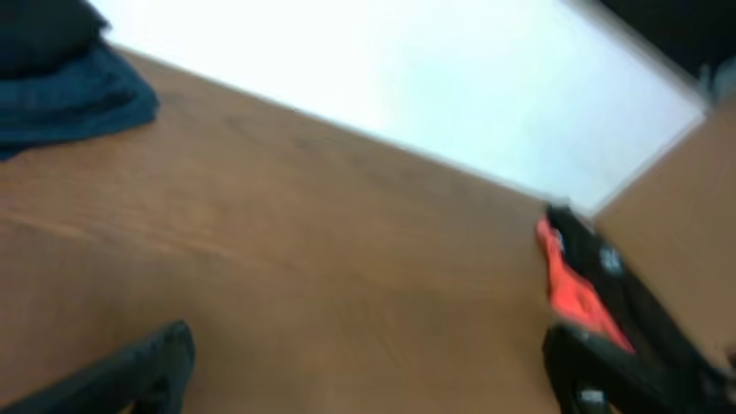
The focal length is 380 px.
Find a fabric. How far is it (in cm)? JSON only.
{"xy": [83, 102], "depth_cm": 36.9}
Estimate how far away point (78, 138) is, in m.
0.38
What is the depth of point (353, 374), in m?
0.35
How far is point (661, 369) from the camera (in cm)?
63.0
